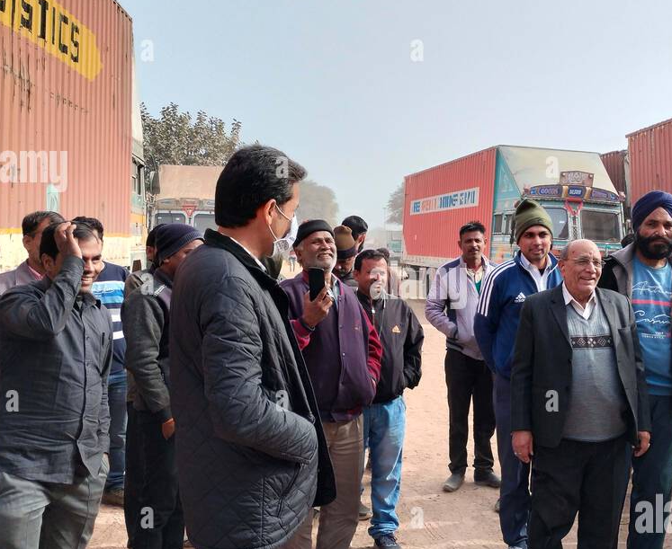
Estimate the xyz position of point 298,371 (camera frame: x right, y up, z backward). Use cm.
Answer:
(-11, -28, -203)

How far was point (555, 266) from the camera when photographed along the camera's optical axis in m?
4.52

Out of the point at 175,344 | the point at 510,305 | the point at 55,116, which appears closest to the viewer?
the point at 175,344

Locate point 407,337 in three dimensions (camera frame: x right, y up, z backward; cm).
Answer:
(47, -42, -454)

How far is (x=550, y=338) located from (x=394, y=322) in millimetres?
1209

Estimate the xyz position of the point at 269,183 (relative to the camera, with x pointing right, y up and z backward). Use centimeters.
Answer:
(-18, 25, -200)

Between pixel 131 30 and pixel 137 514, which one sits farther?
pixel 131 30

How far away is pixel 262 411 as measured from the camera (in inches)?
69.8

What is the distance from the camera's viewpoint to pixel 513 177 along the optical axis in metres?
15.7

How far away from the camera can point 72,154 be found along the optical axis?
9885mm

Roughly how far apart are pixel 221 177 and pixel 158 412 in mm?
1913

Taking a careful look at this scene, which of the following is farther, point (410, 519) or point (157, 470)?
point (410, 519)

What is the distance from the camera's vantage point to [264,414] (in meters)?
1.78

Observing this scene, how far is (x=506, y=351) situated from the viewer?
4193 mm

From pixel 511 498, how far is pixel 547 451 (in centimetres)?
67

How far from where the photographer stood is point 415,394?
31.6 feet

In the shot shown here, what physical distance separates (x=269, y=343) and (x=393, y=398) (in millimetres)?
2570

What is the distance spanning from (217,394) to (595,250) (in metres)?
2.37

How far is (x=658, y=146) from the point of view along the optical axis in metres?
15.1

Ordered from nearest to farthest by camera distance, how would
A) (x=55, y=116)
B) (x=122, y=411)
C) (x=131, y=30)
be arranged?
(x=122, y=411) < (x=55, y=116) < (x=131, y=30)

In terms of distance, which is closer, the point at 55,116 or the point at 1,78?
the point at 1,78

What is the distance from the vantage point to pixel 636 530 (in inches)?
145

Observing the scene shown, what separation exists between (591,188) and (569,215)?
78 cm
